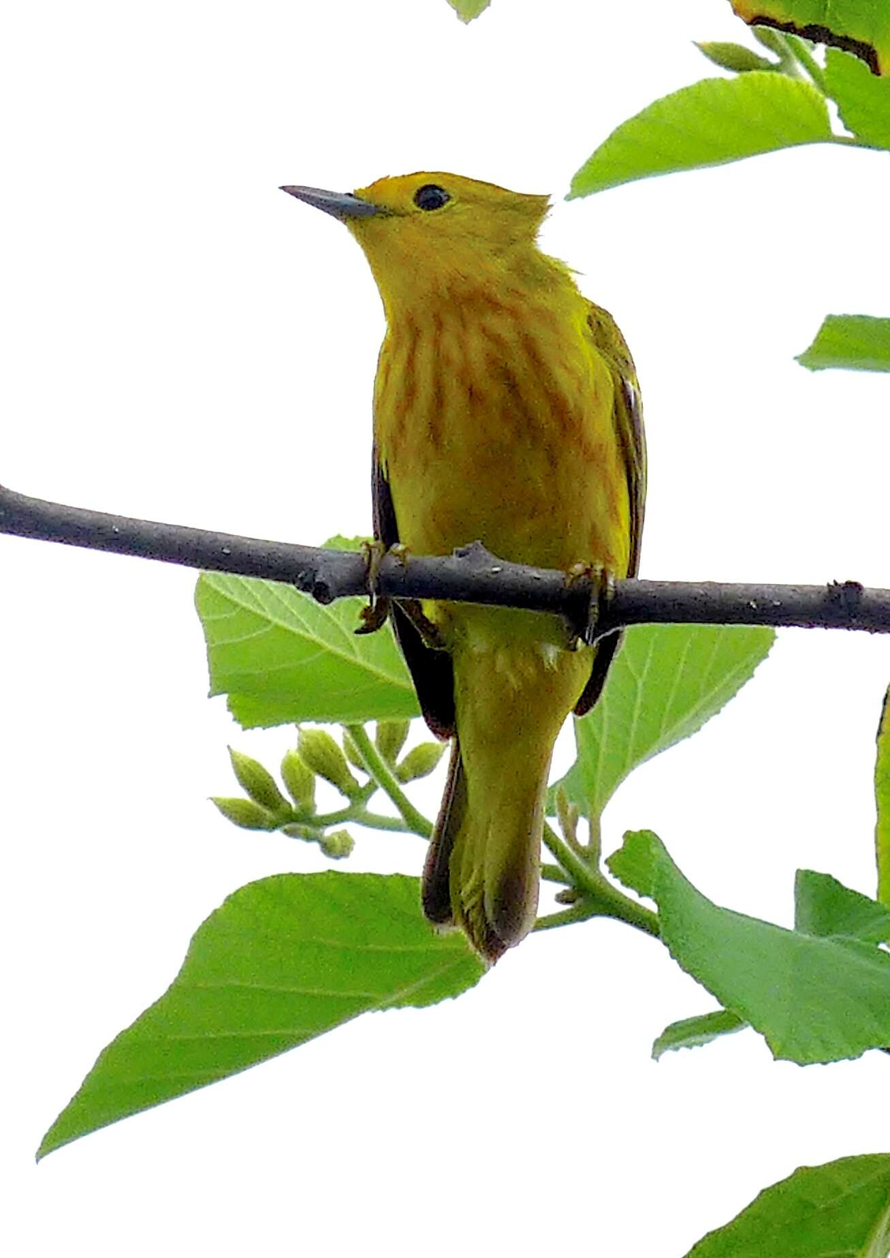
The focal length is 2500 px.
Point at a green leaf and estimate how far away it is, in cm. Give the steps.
Location: (272, 989)
Edge pixels: (38, 1152), (419, 910)
Size in the image = √((419 − 38)² + (1152 − 910)²) = 451 px
Real size ≈ 6.7 cm
Distance = focal length × real size / size in the image = 2500 × 6.7 / 451 = 37.1 cm
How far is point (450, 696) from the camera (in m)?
0.538
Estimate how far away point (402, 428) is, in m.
0.512
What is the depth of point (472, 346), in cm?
51.1
